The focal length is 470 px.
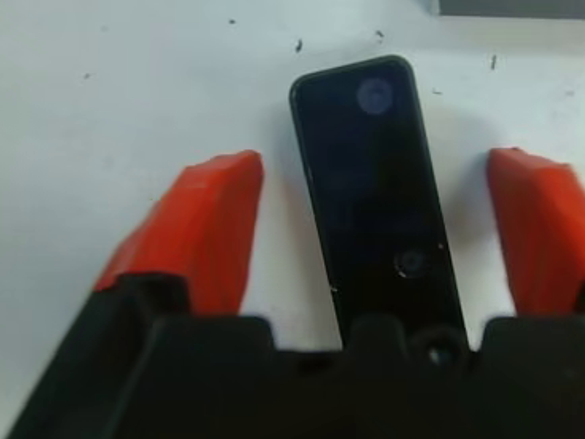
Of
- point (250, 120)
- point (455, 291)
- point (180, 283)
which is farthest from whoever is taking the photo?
point (250, 120)

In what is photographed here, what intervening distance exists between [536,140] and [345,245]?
2.02 inches

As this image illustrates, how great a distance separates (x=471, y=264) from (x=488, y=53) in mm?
51

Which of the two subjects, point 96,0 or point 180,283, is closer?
point 180,283

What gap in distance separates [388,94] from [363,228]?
0.03 meters

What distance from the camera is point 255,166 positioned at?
0.11m

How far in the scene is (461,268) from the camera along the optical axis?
11.2cm

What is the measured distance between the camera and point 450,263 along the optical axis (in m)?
0.10

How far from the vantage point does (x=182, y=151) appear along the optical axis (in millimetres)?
126

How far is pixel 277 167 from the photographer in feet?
0.39

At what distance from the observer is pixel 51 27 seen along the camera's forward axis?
0.428 ft

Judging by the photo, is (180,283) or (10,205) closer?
(180,283)

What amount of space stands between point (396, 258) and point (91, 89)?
89 mm

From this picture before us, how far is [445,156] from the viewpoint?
110mm

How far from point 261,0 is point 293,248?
61 mm

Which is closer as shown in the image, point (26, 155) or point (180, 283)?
point (180, 283)

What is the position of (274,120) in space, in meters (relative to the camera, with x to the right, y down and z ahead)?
(-0.004, -0.025, 0.119)

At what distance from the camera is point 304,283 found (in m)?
0.12

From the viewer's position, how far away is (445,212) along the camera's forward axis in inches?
4.37

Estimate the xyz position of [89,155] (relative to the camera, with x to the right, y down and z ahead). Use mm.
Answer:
(-51, -17, 132)

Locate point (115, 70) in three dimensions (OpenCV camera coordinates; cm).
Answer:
(-4.4, -3.8, 12.8)

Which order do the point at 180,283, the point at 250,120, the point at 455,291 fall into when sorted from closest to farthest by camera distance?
1. the point at 180,283
2. the point at 455,291
3. the point at 250,120
